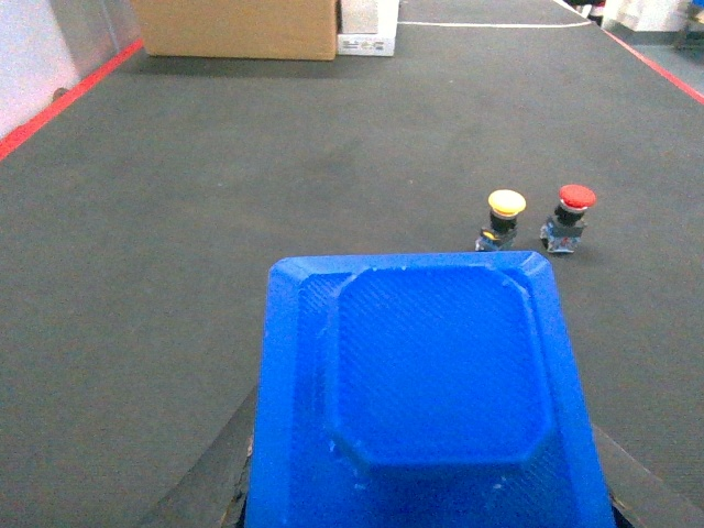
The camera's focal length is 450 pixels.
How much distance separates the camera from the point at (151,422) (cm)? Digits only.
37.2

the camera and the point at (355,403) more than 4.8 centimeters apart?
yep

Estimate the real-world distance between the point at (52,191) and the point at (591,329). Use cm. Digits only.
72.3

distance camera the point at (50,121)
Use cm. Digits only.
80.6

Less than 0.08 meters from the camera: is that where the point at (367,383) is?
yep

